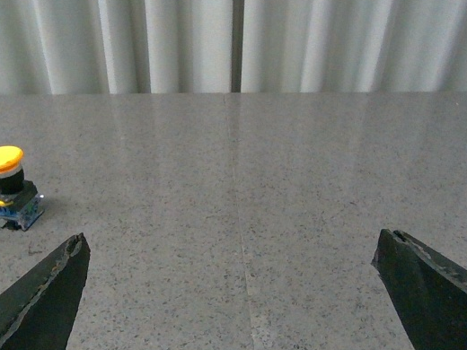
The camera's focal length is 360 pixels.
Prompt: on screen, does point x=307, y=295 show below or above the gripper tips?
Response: Below

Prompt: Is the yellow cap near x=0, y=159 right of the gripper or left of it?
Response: Left

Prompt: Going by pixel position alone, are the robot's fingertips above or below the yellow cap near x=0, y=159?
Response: Below

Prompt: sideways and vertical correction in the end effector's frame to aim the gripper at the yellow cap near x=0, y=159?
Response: 18 cm to the left, then 9 cm down

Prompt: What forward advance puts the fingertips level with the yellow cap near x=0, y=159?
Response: About 20 cm

